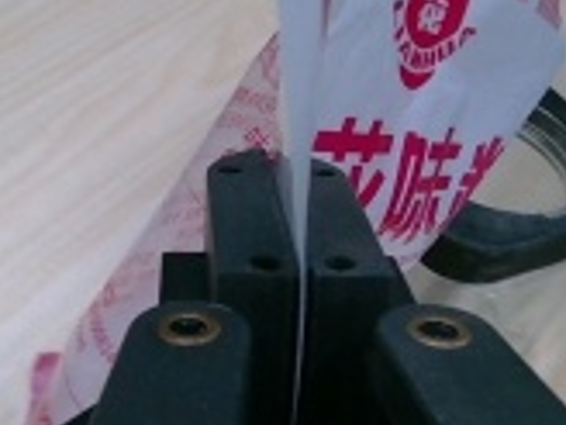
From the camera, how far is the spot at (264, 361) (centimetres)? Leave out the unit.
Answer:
8.3
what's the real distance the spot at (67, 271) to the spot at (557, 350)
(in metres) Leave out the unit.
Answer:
0.177
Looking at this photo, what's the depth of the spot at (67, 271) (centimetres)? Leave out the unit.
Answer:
25.9
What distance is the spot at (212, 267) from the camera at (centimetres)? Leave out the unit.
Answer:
8.6
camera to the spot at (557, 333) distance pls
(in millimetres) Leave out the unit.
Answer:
281
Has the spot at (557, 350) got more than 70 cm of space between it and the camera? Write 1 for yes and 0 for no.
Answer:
0
